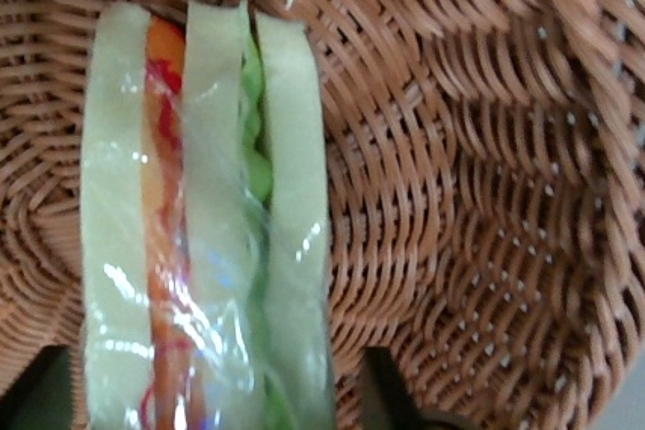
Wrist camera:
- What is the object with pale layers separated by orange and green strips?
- It is a sandwich in clear wrapping.
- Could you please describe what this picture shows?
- The picture shows a sandwich in clear plastic wrapping, with pale layers and orange, red and green fillings, in a brown woven basket, with dark gripper fingers at the lower edge.
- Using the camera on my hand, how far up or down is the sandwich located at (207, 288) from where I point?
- up by 38 mm
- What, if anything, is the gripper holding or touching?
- The gripper does not appear to be holding anything, as there are visible gaps beside its fingers.
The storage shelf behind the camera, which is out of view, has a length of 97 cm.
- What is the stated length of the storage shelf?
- 97 cm
